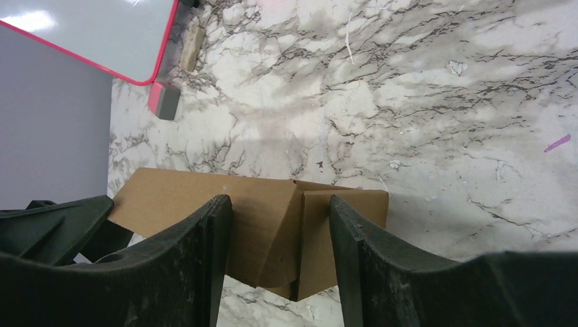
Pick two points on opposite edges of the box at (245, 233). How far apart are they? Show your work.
True size: about 5.1 cm
Opposite edges: (240, 281), (252, 178)
Size in pixels = sqrt((252 - 240)^2 + (281 - 178)^2) = 104 px
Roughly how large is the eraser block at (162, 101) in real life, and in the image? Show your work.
True size: about 4.4 cm
Opposite edges: (158, 116), (167, 83)
Size in pixels = sqrt((167 - 158)^2 + (116 - 83)^2) = 34 px
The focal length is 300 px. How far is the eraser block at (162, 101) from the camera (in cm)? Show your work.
Depth = focal length * true size / size in pixels = 300 * 4.4 / 34 = 38.8 cm
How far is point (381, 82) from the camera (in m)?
0.207
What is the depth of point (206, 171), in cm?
34.8
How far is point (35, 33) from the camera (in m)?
0.370
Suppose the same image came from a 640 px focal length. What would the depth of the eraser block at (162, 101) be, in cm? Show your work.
Depth = focal length * true size / size in pixels = 640 * 4.4 / 34 = 82.8 cm
